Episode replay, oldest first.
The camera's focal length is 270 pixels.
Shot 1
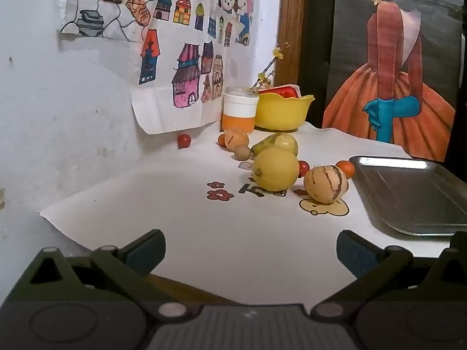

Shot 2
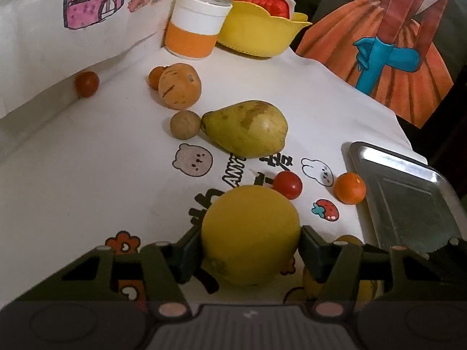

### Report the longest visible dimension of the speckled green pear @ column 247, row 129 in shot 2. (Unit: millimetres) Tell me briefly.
About 72 millimeters.

